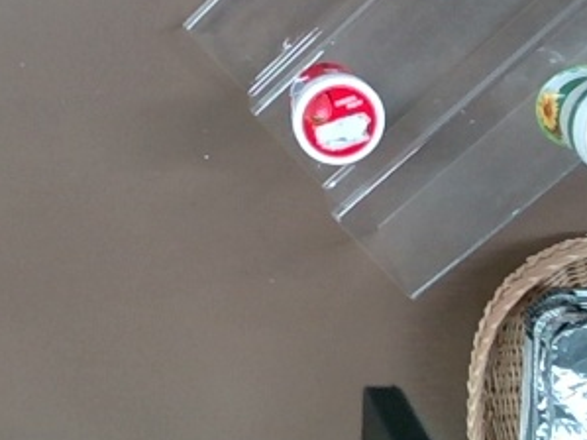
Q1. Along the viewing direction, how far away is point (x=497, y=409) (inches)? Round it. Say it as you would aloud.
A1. Twenty-six inches.

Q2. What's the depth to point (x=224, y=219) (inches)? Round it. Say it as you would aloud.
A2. Twenty-five inches.

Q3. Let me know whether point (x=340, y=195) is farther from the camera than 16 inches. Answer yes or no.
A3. Yes.

